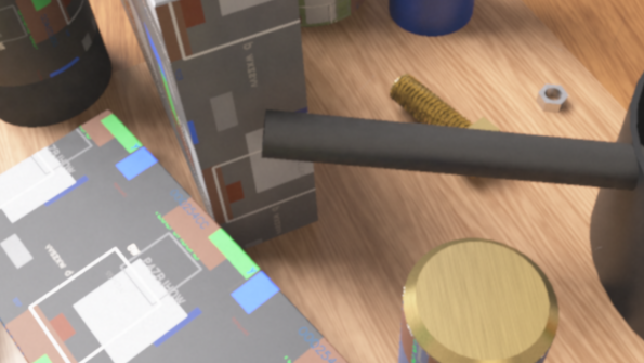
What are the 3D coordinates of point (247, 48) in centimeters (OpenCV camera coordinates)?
(-3.1, -5.6, 32.3)

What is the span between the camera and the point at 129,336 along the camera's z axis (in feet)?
1.20

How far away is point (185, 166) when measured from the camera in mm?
477

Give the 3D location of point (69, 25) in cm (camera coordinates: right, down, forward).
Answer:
(-15.2, -9.4, 46.1)

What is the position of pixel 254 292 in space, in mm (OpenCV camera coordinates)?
(-33, 53, 377)

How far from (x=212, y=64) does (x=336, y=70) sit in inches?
8.10

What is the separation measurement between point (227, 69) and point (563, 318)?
0.22 meters

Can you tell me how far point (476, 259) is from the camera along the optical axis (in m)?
0.28

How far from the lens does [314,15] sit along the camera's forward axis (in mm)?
529

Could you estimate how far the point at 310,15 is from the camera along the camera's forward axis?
0.53 meters

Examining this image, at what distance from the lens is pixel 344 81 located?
20.18 inches

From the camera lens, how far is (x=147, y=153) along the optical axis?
0.43m

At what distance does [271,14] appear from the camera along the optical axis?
31.4 centimetres

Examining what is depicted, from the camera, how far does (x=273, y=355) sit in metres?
0.36
